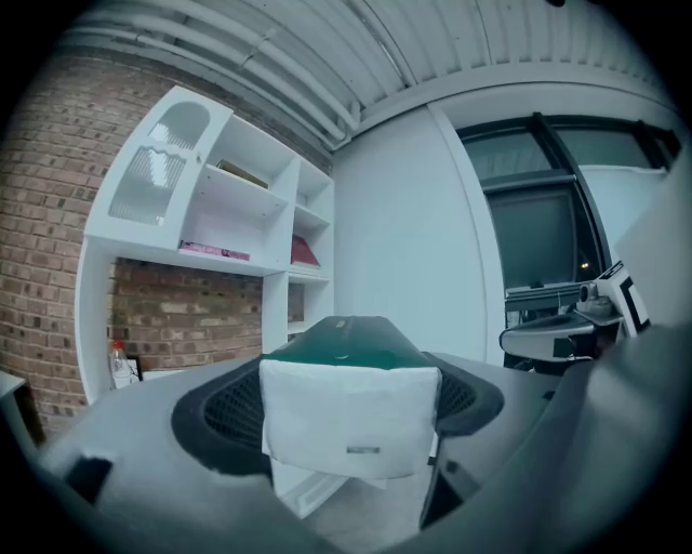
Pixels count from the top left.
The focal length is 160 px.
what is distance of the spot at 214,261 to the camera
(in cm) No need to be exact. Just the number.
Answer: 46
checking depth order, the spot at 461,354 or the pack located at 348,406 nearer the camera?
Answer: pack located at 348,406
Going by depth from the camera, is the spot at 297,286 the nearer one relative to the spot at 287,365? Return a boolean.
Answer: False
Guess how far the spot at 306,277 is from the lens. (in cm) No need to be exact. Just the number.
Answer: 75
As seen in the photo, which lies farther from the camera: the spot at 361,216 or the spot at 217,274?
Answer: spot at 361,216
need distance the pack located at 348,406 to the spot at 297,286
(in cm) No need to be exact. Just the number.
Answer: 106
